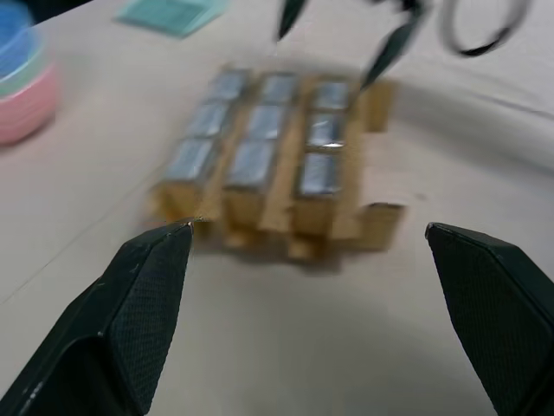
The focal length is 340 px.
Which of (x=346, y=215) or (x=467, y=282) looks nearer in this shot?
(x=467, y=282)

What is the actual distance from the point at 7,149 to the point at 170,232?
34.0 cm

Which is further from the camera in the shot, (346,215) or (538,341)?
(346,215)

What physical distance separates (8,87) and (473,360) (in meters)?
0.36

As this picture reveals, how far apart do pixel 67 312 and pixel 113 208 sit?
23.0 cm

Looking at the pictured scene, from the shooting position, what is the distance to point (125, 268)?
0.07 meters

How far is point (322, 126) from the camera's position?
0.25 m

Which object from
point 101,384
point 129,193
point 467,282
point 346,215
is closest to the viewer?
point 101,384

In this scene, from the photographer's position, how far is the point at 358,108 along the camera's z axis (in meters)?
0.28

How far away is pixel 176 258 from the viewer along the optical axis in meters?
0.09

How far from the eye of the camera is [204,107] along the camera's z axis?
273 mm

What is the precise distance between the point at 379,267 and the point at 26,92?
12.65 inches

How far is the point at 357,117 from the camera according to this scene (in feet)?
0.89

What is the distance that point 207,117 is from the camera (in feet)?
0.87

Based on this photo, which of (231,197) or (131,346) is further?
(231,197)

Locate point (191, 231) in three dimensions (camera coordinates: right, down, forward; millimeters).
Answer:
(-25, 6, 100)

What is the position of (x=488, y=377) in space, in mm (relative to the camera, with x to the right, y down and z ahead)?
(45, 35, 72)

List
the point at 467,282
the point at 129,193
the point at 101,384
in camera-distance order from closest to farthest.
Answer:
the point at 101,384
the point at 467,282
the point at 129,193

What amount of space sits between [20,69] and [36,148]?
0.243 feet

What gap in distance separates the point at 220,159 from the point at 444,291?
18.9 centimetres

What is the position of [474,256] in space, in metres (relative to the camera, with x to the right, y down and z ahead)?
(0.045, 0.010, 0.077)

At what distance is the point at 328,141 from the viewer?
0.24 metres

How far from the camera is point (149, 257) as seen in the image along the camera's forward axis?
70mm
